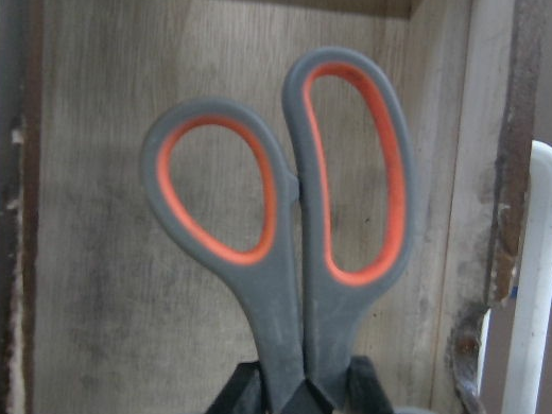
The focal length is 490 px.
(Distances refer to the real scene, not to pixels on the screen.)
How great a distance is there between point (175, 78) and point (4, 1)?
0.091 meters

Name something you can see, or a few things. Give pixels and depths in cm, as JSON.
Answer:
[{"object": "handles", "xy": [281, 274], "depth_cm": 13.6}]

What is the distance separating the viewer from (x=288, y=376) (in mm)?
138

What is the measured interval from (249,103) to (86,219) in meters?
0.086

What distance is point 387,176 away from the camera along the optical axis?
0.153m

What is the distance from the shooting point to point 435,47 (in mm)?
202

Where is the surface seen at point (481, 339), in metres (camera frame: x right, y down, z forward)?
(0.075, 0.049, 0.183)

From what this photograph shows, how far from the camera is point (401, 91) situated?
22.1 cm

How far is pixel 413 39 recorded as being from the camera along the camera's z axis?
0.215m

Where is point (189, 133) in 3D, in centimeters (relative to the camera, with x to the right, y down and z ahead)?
(-3.7, -3.2, 21.2)

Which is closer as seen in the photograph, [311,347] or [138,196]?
[311,347]

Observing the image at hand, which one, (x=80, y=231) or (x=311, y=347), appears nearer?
(x=311, y=347)

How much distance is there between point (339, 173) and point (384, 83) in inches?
3.11

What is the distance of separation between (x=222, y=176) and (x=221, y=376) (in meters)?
0.091

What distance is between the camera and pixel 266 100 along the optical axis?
21.6cm

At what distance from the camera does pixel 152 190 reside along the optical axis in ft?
0.439

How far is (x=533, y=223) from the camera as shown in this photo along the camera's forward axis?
196mm

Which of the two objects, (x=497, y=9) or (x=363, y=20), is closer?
(x=497, y=9)
